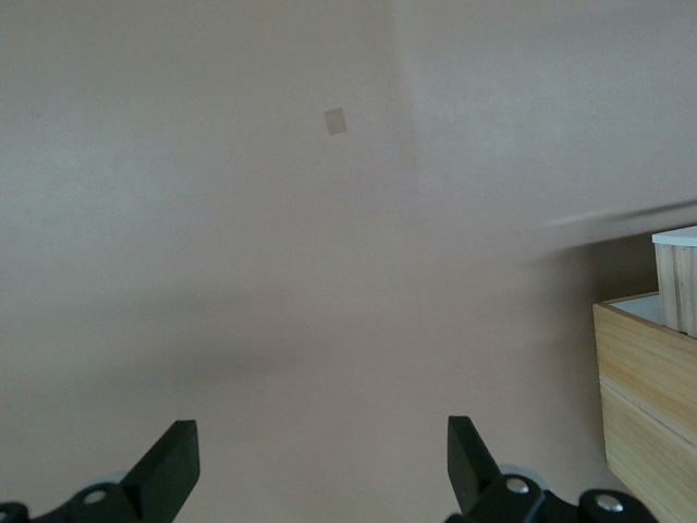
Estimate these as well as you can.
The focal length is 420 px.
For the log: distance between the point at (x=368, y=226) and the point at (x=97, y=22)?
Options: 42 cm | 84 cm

42 cm

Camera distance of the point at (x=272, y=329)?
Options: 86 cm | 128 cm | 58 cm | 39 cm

58 cm

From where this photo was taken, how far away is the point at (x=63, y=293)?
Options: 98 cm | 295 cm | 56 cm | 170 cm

56 cm

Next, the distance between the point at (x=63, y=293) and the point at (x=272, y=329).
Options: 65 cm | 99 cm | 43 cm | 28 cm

28 cm

